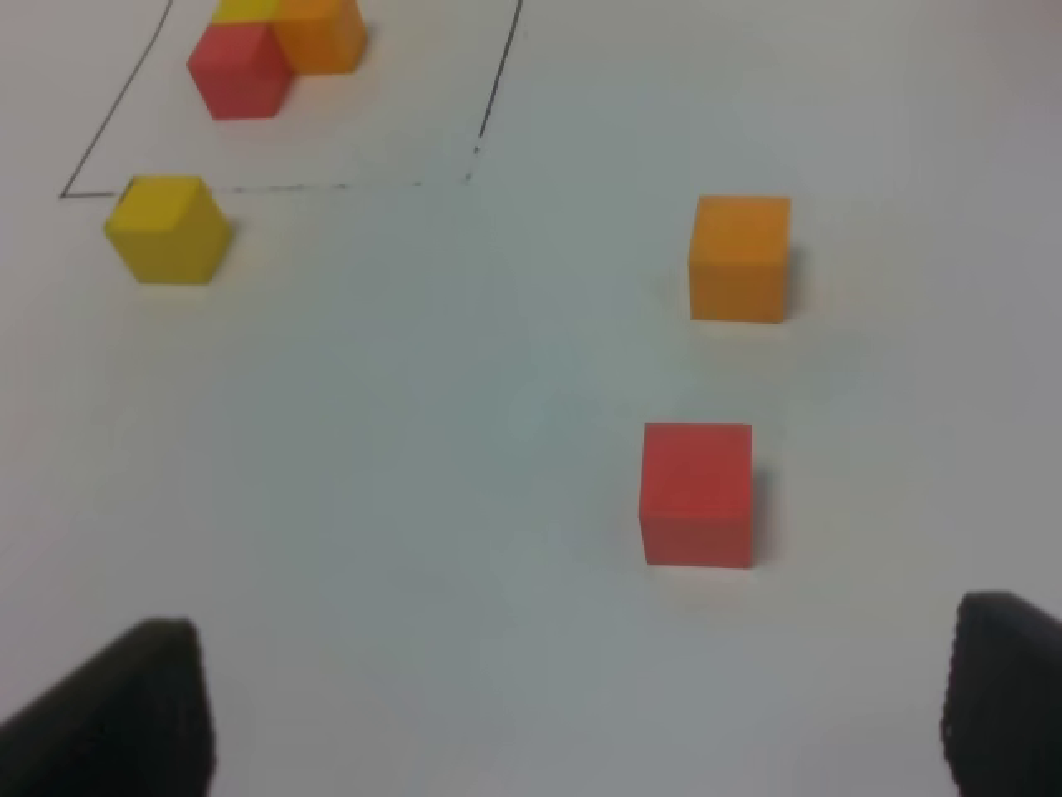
| the yellow cube @ (168, 226) width, estimated | 6.2 centimeters. |
| grip width for the red cube @ (697, 492) | 4.1 centimeters. |
| nearer item, the red cube @ (697, 492) vs the template @ (390, 125) | The red cube. |
| viewer distance to the yellow cube @ (168, 226) | 50.0 centimeters. |
| range to the orange cube @ (742, 256) | 42.9 centimeters. |
